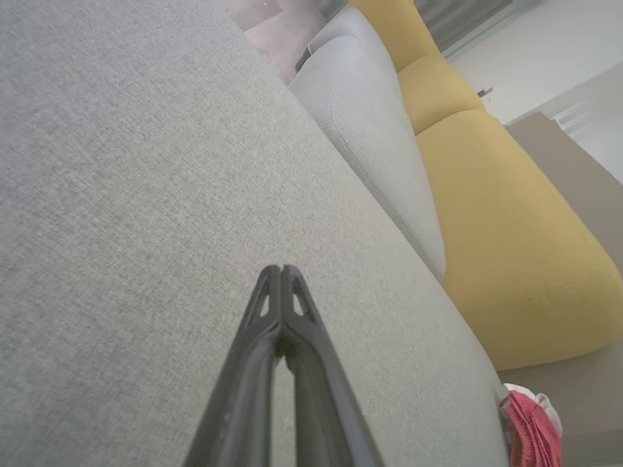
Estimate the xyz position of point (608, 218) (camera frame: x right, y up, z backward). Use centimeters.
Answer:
(96.5, 4.7, -109.0)

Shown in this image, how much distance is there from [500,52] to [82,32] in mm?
3003

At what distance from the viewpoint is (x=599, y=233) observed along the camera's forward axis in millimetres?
1075

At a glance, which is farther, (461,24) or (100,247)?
(461,24)

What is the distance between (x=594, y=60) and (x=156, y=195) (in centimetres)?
234.1

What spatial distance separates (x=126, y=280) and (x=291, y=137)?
0.221m

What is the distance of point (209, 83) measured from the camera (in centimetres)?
23.6

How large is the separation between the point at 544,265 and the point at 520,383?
364mm

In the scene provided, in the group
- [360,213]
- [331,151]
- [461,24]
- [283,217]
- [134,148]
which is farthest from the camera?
[461,24]

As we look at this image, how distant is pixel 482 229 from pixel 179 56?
3.142 ft

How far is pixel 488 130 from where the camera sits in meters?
1.352

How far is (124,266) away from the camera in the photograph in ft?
0.427

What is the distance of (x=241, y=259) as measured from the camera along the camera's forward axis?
0.184 metres

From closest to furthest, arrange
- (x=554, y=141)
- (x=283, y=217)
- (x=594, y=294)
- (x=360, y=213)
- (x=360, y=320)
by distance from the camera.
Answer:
1. (x=283, y=217)
2. (x=360, y=320)
3. (x=360, y=213)
4. (x=594, y=294)
5. (x=554, y=141)

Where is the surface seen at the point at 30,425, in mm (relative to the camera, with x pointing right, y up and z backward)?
(-92, -63, -89)

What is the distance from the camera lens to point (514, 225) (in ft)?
3.003

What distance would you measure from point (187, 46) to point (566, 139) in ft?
5.694

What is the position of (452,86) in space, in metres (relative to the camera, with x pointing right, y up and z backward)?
(0.750, 0.786, -1.789)

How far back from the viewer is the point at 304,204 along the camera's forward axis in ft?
0.876

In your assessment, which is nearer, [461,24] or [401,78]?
[401,78]

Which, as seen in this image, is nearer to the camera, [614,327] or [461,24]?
[614,327]

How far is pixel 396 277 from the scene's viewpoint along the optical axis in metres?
0.363

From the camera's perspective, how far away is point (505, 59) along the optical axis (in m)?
2.312
